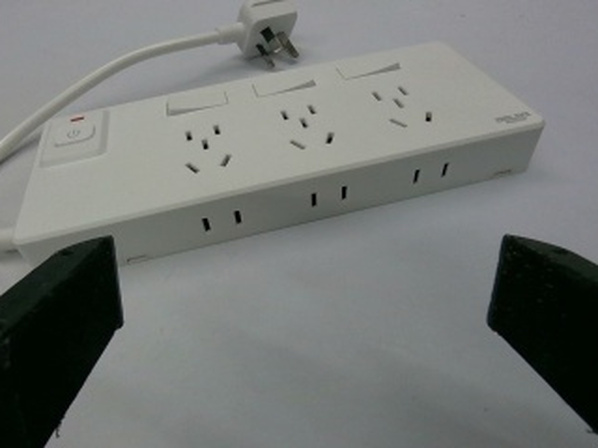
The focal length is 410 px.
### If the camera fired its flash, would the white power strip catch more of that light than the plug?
Yes

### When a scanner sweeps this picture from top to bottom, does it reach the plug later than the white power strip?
No

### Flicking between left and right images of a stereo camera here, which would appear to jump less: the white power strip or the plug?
The plug

